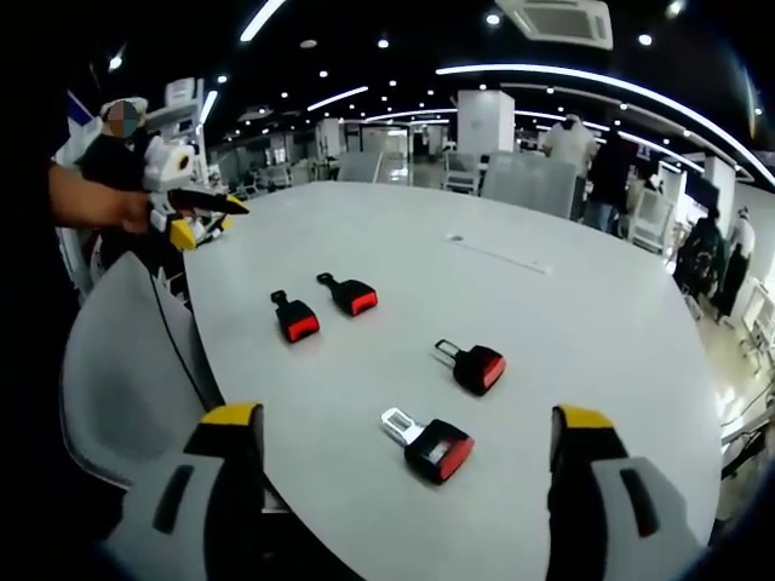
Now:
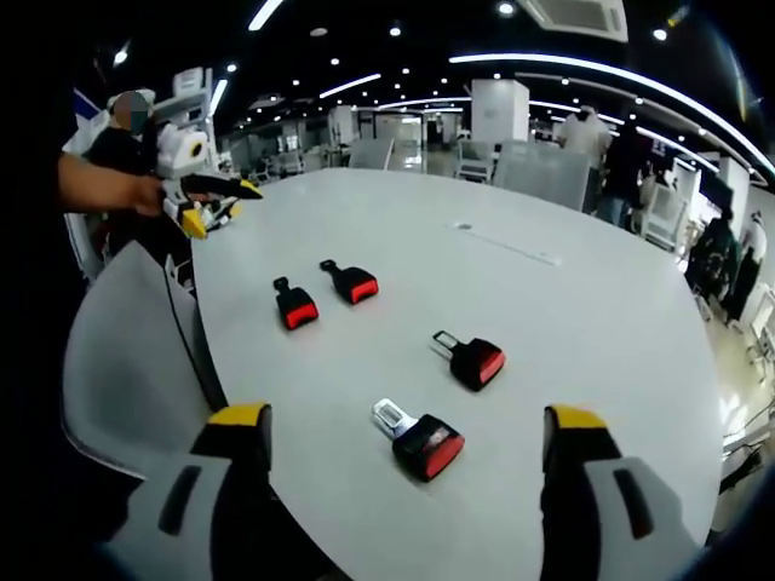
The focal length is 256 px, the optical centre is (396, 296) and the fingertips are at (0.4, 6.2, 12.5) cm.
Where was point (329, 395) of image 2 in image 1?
[336, 406]
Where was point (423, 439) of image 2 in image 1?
[434, 444]
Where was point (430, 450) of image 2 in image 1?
[442, 454]
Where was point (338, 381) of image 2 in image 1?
[344, 392]
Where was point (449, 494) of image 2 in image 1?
[460, 496]
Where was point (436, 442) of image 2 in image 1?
[447, 445]
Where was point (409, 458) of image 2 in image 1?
[423, 462]
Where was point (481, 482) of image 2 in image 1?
[488, 484]
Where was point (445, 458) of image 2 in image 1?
[456, 460]
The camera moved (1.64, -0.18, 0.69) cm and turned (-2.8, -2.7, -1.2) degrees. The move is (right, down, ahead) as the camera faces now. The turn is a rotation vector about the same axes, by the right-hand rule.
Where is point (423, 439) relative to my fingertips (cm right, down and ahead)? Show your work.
Same point in image 1: (434, 444)
Lens distortion: too large to triangulate
Depth ≈ 18.8 cm
Right of the camera ≈ 2.3 cm
Down from the camera ≈ 11.9 cm
Offset = (right, down, depth) − fingertips = (2.3, 11.9, 18.8) − (0.4, 6.2, 12.5) = (1.9, 5.7, 6.3) cm
Between the fingers? no
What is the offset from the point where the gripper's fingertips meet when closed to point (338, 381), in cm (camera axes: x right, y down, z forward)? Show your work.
Same point in image 1: (344, 392)
Lens distortion: small
Without the rotation = (344, 392) rotated by (2.8, 2.7, 1.2) degrees = (355, 376)
Parallax in x = 355 − 338 = 17 px
Pixels from centre = 355 − 396 = -41 px
Depth = (focal length × move right − pixels from centre × move ahead) ÷ parallax = (256 × 1.64 − (-41) × 0.69) ÷ 17 = (419.84 − (-28.29)) ÷ 17 = 448.13 ÷ 17 = 26.4 cm
Right of the camera ≈ -6.3 cm
Down from the camera ≈ 9.3 cm
Offset = (right, down, depth) − fingertips = (-6.3, 9.3, 26.4) − (0.4, 6.2, 12.5) = (-6.7, 3.1, 13.9) cm
Between the fingers? no
